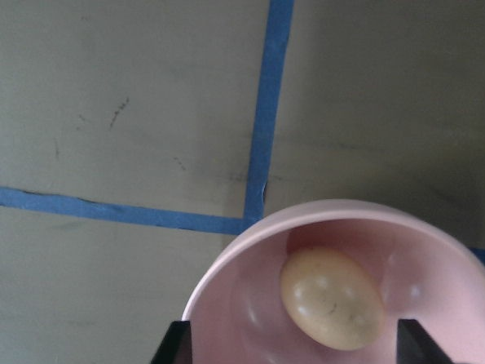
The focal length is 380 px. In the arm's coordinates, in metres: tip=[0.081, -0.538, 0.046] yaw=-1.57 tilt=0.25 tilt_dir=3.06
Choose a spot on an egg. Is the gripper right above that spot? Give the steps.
Egg: at (330, 297)
Going straight down, the gripper lands at: (289, 290)
Offset right in the image ~ 0.021 m
Offset up in the image ~ -0.002 m
Image right, in the arm's axes = (cos(yaw), sin(yaw)) = (cos(-1.57), sin(-1.57)) = (0.001, -1.000)
Image up, in the arm's axes = (-sin(yaw), cos(yaw)) = (1.000, 0.001)
Move = offset right * image right + offset up * image up = 0.021 * (0.001, -1.000) + (-0.002) * (1.000, 0.001) = (-0.002, -0.021) m
Goal = tip + move = (0.081, -0.538) + (-0.002, -0.021) = (0.079, -0.559) m
Distance to move = sqrt((-0.002)**2 + (-0.021)**2) = 0.021 m
Lined up (within 0.02 m)? 0.021 >= 0.02, so no
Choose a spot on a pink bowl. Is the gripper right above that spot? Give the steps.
Pink bowl: at (250, 348)
Going straight down, the gripper lands at: (289, 290)
Offset right in the image ~ -0.019 m
Offset up in the image ~ -0.029 m
Image right, in the arm's axes = (cos(yaw), sin(yaw)) = (cos(-1.57), sin(-1.57)) = (0.001, -1.000)
Image up, in the arm's axes = (-sin(yaw), cos(yaw)) = (1.000, 0.001)
Move = offset right * image right + offset up * image up = -0.019 * (0.001, -1.000) + (-0.029) * (1.000, 0.001) = (-0.029, 0.019) m
Goal = tip + move = (0.081, -0.538) + (-0.029, 0.019) = (0.052, -0.519) m
Distance to move = sqrt((-0.029)**2 + 0.019**2) = 0.035 m
Lined up (within 0.02 m)? 0.035 >= 0.02, so no
